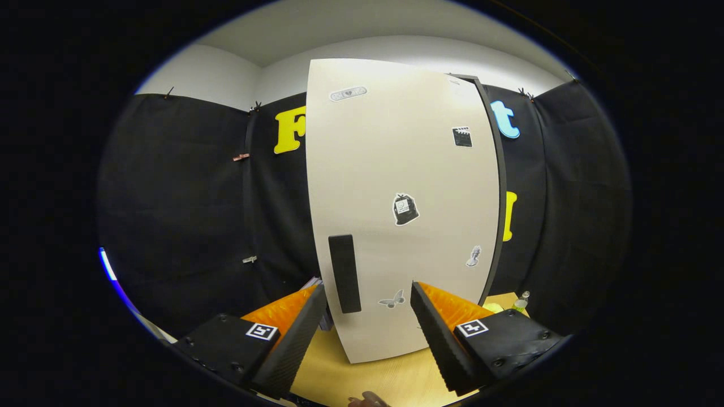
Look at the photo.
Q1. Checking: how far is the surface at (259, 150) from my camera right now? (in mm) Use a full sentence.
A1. The camera is separated from the surface at (259, 150) by 864 millimetres.

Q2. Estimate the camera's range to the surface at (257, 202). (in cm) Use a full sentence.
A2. From where the picture was taken, the surface at (257, 202) is about 89.3 centimetres away.

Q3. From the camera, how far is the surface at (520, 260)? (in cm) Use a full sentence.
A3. The surface at (520, 260) sits 75.8 centimetres from the camera.

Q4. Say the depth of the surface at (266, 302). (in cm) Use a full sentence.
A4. The z-distance from the camera to the surface at (266, 302) is 87.9 centimetres.

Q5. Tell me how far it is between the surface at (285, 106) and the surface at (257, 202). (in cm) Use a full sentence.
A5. The direct distance between the surface at (285, 106) and the surface at (257, 202) works out to 63.9 centimetres.

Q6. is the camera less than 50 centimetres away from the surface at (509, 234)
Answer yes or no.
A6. No.

